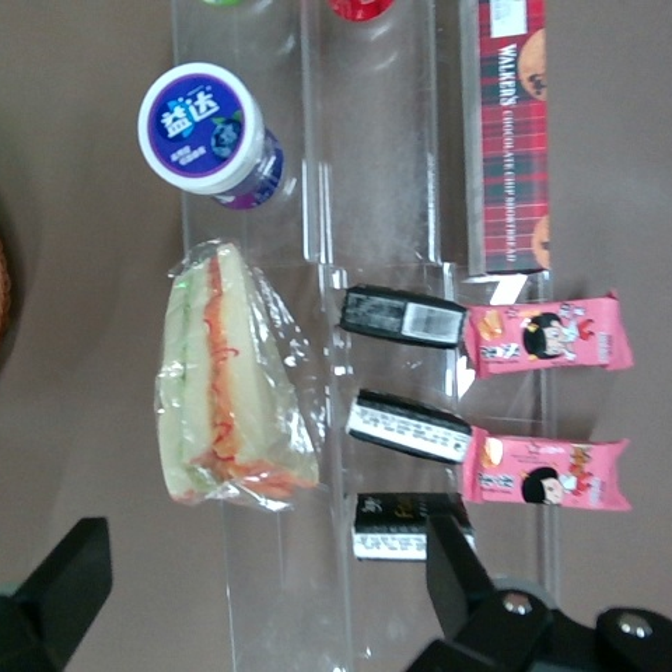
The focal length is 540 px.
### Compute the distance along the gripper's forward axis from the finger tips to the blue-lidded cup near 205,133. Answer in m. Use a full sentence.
The approach-axis offset between the TCP and the blue-lidded cup near 205,133 is 0.099 m.

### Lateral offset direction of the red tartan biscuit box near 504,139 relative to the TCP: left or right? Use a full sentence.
Relative to the gripper, the red tartan biscuit box near 504,139 is on the right.

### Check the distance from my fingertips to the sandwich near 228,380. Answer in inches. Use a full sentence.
From the fingertips, the distance to the sandwich near 228,380 comes to 4.1 in.

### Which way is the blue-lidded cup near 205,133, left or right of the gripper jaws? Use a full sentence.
In the photo, the blue-lidded cup near 205,133 is found to the left of the gripper.

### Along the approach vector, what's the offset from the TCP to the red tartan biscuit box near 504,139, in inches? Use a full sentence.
In the gripper's forward direction, the gap from the tips to the red tartan biscuit box near 504,139 measures 7.9 in.

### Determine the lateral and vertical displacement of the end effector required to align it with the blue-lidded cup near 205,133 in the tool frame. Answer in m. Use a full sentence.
To line the gripper up with the blue-lidded cup near 205,133 in its own frame, it should move 0.036 m left and 0.131 m up.

